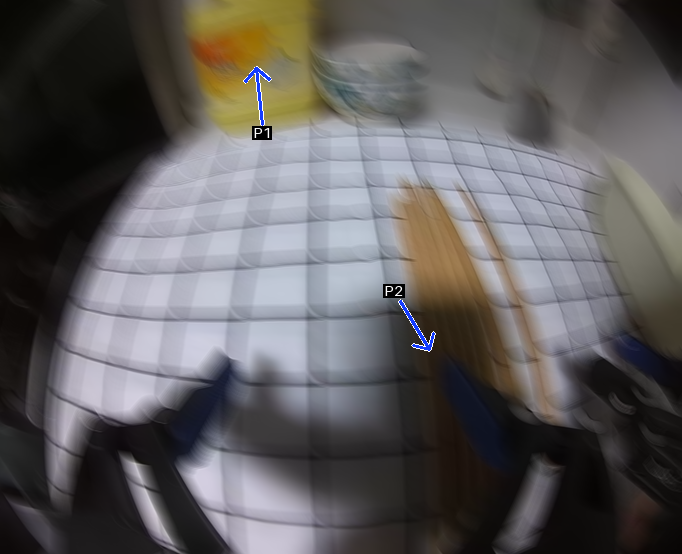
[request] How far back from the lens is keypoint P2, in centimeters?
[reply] Roughly 13.5 centimeters.
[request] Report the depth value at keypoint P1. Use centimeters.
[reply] It's 20.0 centimeters away.
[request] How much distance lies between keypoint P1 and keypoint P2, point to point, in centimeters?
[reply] About 31.1 centimeters apart.
